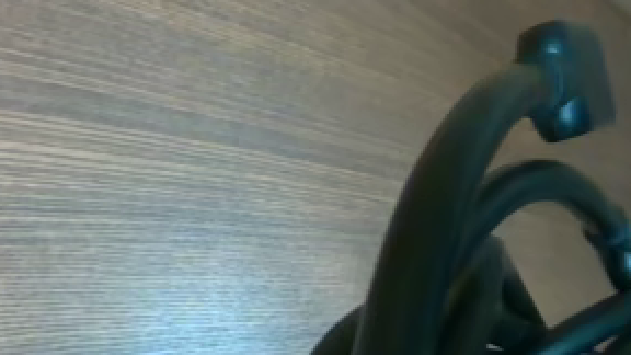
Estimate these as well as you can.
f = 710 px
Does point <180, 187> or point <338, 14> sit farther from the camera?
Point <338, 14>.
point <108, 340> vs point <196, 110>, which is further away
Point <196, 110>.
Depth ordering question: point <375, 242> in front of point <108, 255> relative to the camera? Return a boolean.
False
